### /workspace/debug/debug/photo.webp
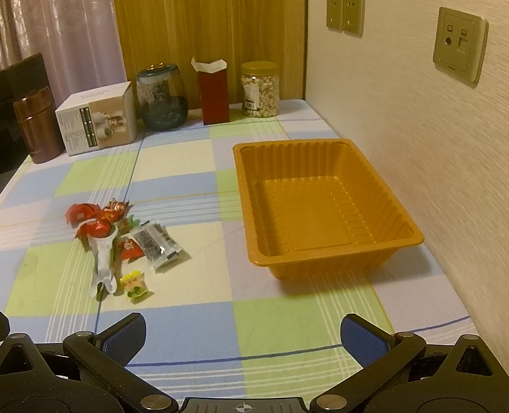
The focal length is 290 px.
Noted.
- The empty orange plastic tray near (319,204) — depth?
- About 48.3 cm.
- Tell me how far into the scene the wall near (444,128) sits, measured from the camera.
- 34.1 cm or so.
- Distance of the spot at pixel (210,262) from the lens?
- 39.3 cm.
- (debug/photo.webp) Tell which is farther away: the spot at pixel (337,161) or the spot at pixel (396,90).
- The spot at pixel (337,161), it's more distant.
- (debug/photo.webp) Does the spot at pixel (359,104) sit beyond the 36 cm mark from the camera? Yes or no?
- Yes
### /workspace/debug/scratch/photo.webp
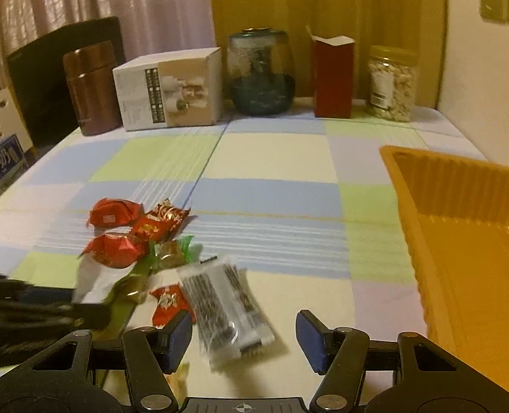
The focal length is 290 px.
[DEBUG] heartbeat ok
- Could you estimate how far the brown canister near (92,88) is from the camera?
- Somewhere near 51.6 cm.
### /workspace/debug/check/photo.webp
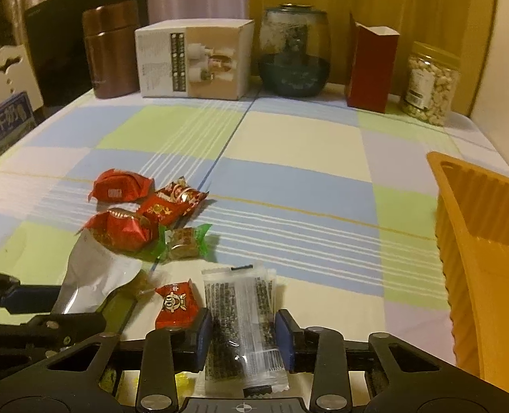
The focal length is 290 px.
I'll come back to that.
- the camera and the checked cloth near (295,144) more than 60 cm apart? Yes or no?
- No
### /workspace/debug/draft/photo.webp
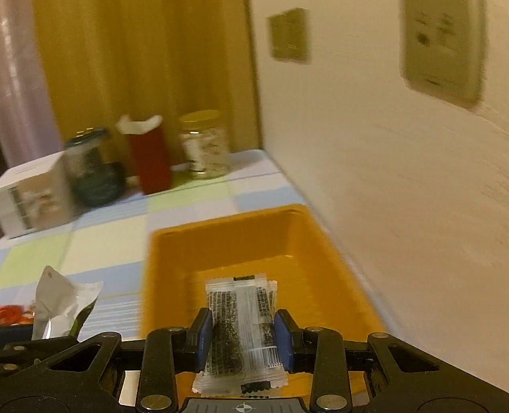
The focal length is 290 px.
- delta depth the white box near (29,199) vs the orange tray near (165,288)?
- 20.0 cm.
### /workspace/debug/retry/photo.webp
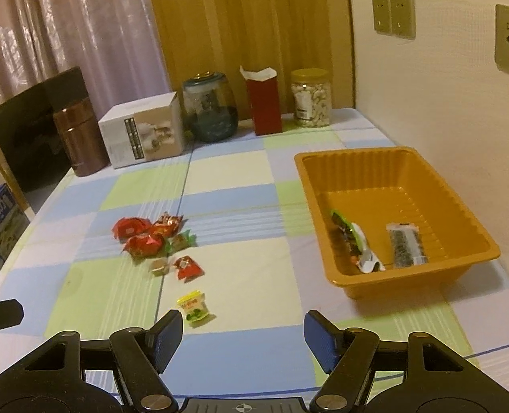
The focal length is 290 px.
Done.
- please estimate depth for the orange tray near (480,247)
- Maybe 28.2 cm.
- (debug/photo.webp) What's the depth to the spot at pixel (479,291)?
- Roughly 29.4 cm.
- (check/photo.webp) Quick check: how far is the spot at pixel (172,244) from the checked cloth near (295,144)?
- Estimated: 21.7 cm.
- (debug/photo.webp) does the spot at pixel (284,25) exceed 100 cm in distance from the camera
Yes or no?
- No
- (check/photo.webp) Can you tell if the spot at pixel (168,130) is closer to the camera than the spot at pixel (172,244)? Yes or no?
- No
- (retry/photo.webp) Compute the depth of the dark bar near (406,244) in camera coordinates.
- It's 34.5 cm away.
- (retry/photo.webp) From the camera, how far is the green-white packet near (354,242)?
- 35.6 cm, roughly.
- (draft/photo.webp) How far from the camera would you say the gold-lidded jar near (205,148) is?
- I'd say 63.1 cm.
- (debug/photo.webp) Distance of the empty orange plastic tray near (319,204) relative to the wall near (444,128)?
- I get 23.6 cm.
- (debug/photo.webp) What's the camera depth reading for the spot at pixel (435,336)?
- 28.9 cm.
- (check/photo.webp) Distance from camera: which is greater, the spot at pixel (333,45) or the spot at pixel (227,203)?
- The spot at pixel (333,45) is deeper.
